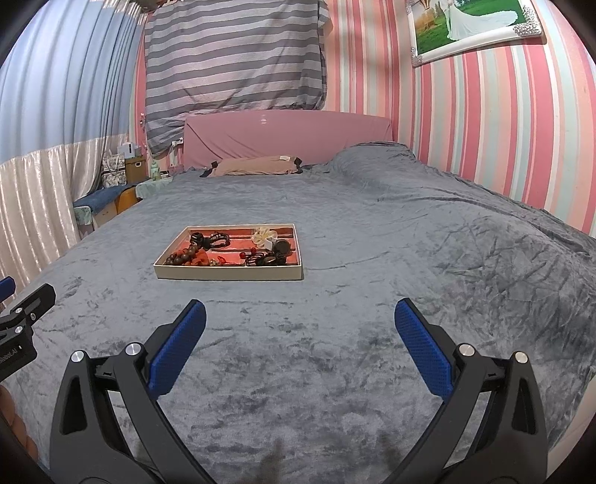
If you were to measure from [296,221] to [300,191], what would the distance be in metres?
0.455

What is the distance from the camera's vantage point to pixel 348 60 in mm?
1738

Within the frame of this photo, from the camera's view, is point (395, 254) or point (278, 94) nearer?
point (395, 254)

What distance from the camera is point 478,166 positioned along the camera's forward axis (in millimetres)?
998

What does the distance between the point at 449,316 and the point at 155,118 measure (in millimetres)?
2546

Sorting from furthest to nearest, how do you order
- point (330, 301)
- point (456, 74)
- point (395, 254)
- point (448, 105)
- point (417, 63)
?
1. point (417, 63)
2. point (448, 105)
3. point (456, 74)
4. point (395, 254)
5. point (330, 301)

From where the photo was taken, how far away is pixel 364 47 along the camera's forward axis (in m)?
1.673

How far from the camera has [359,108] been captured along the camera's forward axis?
197.1 centimetres

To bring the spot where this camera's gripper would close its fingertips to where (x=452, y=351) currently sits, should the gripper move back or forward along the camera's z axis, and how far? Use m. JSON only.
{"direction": "back", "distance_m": 0.072}

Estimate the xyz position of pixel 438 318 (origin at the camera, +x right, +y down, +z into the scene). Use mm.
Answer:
(259, 150, 346)

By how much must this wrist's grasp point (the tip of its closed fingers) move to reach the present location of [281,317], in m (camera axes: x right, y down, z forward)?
(-0.030, 0.098, 0.241)

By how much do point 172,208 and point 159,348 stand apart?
1.017m

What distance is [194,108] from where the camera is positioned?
178.6cm

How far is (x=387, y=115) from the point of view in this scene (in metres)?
1.986

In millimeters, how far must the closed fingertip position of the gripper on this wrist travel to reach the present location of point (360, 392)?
212

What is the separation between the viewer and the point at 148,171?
2015 millimetres

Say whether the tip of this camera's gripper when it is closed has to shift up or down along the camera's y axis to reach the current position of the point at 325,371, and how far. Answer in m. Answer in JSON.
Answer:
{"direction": "down", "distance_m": 0.146}

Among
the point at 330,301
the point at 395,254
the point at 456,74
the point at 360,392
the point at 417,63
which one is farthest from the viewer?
the point at 417,63

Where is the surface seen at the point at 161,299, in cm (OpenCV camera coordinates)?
(-26.8, 12.3, 38.5)

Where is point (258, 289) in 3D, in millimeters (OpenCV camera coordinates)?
(-77, 103, 438)

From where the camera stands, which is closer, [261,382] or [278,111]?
[261,382]

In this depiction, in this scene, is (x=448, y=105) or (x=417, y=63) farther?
(x=417, y=63)

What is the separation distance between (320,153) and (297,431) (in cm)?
203.3

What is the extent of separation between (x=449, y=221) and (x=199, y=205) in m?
0.980

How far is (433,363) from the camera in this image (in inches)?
2.38

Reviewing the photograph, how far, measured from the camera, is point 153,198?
1102 mm

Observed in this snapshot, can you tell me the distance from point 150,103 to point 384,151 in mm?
2246
